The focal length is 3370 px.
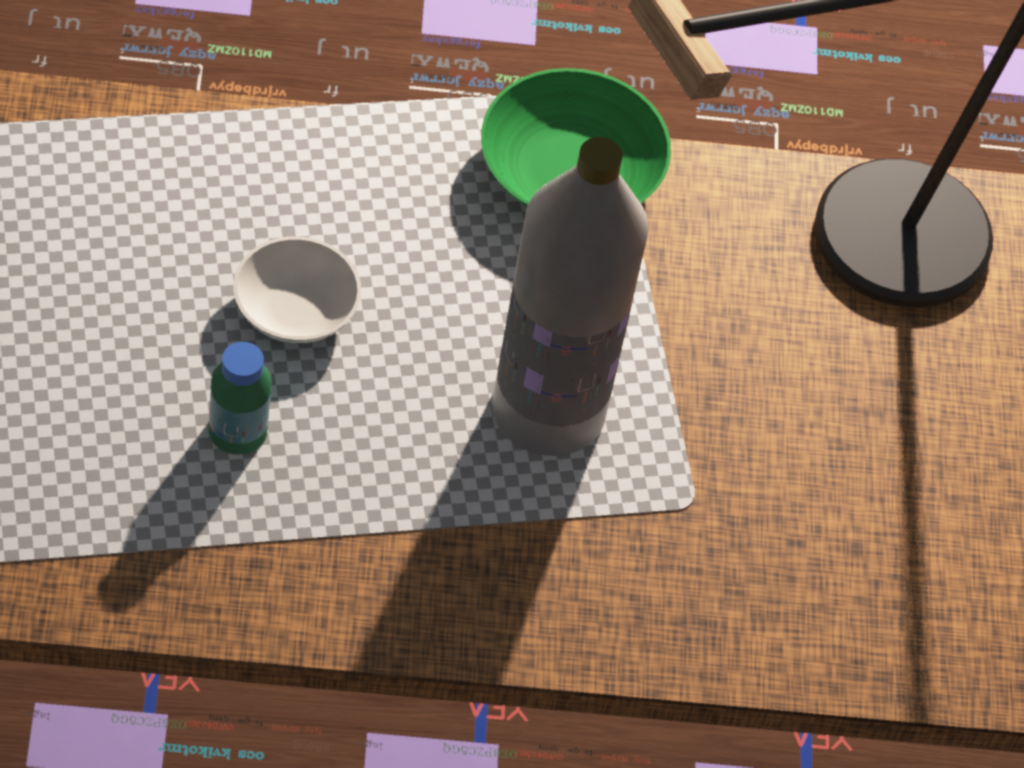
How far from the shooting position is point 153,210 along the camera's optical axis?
2636 mm

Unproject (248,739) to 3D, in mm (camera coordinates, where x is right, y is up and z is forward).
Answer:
(-248, -335, 3172)

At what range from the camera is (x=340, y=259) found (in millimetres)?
2596

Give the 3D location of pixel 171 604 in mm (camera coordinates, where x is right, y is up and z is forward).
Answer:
(-247, -160, 2437)

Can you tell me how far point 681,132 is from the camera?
3650mm

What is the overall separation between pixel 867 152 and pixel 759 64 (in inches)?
6.37

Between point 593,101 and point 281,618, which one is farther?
point 593,101

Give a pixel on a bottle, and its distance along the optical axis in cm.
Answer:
(240, 400), 246.0 cm

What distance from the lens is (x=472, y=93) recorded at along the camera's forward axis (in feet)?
11.976

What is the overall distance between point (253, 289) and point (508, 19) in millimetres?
1189

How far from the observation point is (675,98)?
367.7 centimetres

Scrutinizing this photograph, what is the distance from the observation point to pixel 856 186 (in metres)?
2.704

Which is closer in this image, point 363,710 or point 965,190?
point 965,190

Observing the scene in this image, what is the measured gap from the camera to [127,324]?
8.437 ft

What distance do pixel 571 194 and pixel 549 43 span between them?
4.559 feet

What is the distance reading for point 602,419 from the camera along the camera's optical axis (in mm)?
2544

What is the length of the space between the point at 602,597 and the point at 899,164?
48.1 cm
